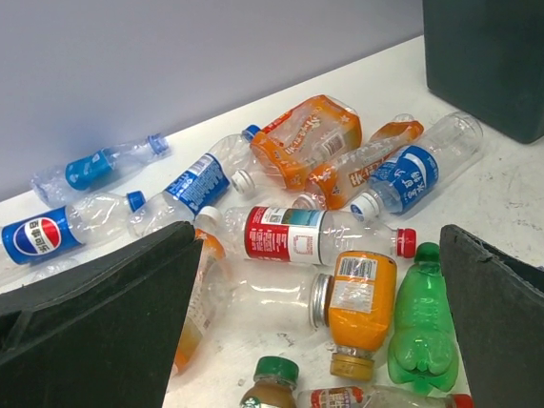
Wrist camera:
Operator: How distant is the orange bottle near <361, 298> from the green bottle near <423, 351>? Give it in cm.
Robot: 7.2 cm.
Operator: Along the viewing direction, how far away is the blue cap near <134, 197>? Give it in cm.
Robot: 56.6 cm.
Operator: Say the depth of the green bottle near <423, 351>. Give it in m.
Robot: 0.343 m.
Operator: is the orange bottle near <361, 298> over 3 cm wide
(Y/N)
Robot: Y.
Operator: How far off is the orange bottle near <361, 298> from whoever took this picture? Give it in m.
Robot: 0.385 m.
